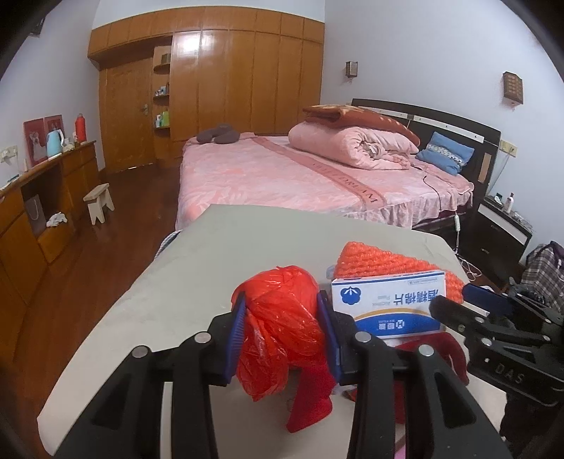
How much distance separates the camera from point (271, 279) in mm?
118

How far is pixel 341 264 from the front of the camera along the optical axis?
19.8 cm

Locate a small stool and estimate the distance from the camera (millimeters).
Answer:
(99, 201), 1304 millimeters

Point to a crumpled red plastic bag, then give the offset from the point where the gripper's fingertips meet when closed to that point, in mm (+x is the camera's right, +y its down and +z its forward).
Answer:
[277, 317], offset (-2, 3, -29)

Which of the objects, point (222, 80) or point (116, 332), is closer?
point (116, 332)

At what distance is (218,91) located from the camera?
7.721 ft

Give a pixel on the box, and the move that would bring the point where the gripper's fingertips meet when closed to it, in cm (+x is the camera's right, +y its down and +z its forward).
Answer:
(387,303), offset (8.9, 1.7, 3.0)

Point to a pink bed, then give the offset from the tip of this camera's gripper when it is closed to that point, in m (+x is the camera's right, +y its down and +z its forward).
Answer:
(282, 173), offset (0.003, -0.315, 0.747)

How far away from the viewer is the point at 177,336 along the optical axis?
0.205 meters

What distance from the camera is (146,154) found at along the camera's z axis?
2.798 metres

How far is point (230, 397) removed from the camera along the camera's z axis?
157 millimetres

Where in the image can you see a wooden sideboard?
(42,197)

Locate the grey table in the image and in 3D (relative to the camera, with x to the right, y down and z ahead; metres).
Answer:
(198, 261), at (-0.129, 0.032, 0.314)

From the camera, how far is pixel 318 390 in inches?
5.27

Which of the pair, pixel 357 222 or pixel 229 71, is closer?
pixel 357 222

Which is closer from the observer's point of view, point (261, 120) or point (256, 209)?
point (256, 209)

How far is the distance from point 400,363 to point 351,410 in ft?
0.465

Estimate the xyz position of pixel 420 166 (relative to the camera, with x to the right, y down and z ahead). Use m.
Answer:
(1.067, -0.574, 1.344)

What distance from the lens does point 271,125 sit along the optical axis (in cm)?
295.2

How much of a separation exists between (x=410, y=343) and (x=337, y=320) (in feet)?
0.378

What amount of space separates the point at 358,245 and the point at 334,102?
3.295 meters

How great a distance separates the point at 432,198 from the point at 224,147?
52.99 inches

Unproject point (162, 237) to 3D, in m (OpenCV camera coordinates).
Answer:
(-0.820, -0.020, 1.317)
